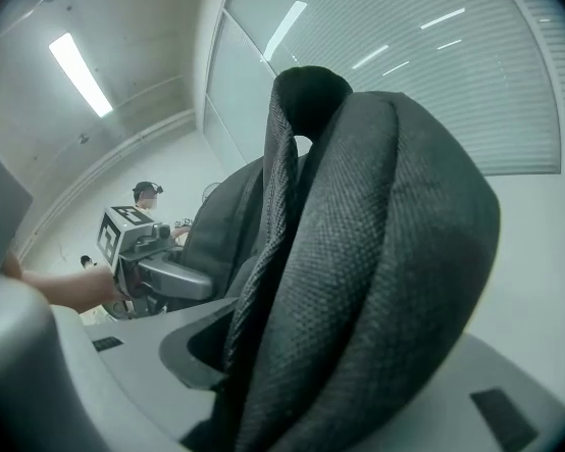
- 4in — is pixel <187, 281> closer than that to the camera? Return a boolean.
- false
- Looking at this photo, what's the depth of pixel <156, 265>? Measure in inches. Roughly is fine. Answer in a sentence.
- The camera sees pixel <156, 265> at a depth of 6in.
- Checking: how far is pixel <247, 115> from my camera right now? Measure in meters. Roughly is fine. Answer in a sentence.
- The distance from the camera to pixel <247, 115> is 1.17m.
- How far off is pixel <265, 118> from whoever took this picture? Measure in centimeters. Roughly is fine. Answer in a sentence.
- The camera is separated from pixel <265, 118> by 103cm.
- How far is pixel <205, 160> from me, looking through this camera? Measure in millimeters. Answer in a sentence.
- The distance from the camera to pixel <205, 160> is 2589mm.
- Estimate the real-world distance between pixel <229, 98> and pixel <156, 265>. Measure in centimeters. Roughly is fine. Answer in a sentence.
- The straight-line distance between pixel <229, 98> and pixel <156, 265> is 168cm.
